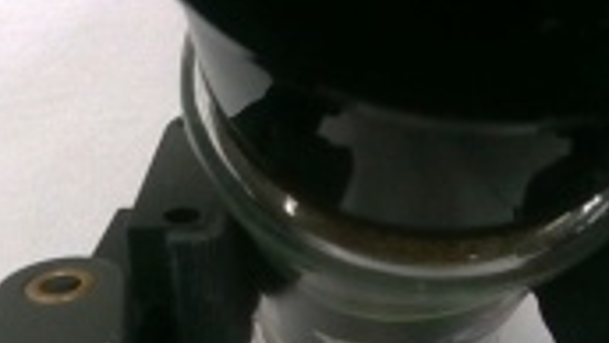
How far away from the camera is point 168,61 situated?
164 mm

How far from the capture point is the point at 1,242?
0.146m

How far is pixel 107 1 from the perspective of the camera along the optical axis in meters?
0.172

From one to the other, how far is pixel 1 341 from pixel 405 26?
0.031 metres

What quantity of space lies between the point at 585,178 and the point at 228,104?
2.4 centimetres

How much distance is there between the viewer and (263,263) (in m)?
0.066

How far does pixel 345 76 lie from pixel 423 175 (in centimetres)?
1.0

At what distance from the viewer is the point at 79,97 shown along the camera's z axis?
0.160 m

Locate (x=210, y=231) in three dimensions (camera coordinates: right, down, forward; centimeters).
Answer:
(-0.7, 0.5, 5.7)

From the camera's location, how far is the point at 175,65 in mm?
163

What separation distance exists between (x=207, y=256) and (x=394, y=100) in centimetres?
2.4

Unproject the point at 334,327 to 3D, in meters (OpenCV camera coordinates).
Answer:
(0.003, 0.014, 0.069)

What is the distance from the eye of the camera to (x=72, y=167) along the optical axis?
153mm

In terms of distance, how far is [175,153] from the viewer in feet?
0.229

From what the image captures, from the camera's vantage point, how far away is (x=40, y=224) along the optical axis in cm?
14.7

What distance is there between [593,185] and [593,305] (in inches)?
0.68

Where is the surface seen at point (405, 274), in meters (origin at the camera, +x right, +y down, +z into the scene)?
(0.007, 0.007, 0.054)
